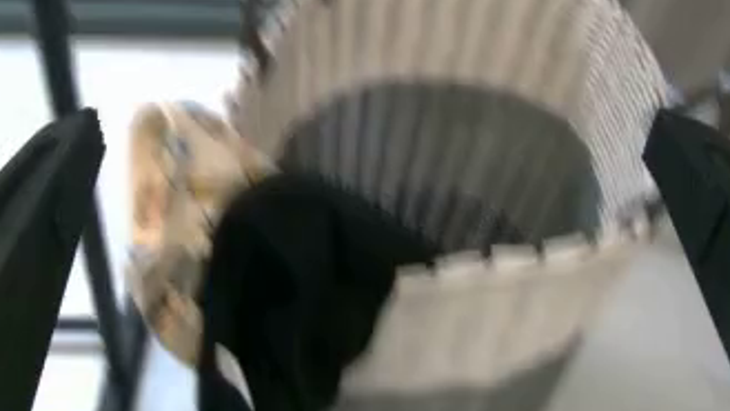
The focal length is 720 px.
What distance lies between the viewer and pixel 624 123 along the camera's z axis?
683 millimetres

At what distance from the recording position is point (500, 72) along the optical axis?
833 mm

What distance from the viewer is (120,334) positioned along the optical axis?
850mm

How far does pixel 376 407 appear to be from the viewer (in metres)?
0.59

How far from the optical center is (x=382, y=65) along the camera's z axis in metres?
0.81

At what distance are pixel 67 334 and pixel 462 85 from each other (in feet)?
1.93

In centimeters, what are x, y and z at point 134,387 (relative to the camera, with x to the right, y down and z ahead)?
(-28.3, 22.2, 87.8)

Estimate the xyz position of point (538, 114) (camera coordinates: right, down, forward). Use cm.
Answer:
(19.8, -10.5, 83.0)

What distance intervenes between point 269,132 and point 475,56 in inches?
11.10

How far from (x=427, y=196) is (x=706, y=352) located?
0.45 m

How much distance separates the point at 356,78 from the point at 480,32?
0.15 m

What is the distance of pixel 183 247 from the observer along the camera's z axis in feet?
1.47

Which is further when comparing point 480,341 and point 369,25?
point 369,25

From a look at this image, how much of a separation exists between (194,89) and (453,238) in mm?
639

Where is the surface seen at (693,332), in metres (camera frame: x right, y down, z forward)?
(0.462, 0.176, 1.055)

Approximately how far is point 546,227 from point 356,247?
18.08 inches

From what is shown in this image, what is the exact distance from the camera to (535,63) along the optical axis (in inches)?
31.82

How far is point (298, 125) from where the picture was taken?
30.06 inches

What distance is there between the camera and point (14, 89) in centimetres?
127.1
